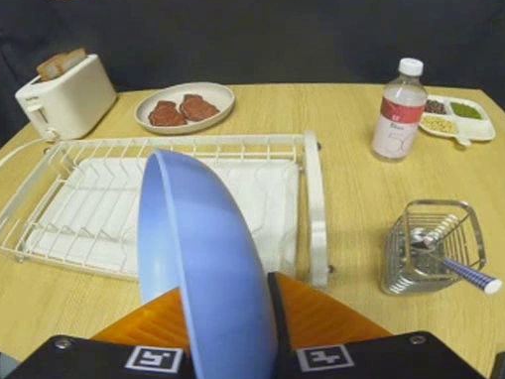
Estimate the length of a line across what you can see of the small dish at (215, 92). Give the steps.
Physical size ≈ 19.5 cm
Edges: (134, 115), (234, 102)
Size in the image = √((234 - 134)² + (115 - 102)²) = 101 px
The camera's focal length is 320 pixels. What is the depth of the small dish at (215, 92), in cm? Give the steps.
Depth = focal length × physical size / size in the image = 320 × 19.5 / 101 = 61.8 cm
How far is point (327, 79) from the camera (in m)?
0.664
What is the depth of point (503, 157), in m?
0.411
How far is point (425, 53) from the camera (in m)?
0.576
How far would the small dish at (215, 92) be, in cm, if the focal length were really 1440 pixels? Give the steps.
Depth = focal length × physical size / size in the image = 1440 × 19.5 / 101 = 278.0 cm
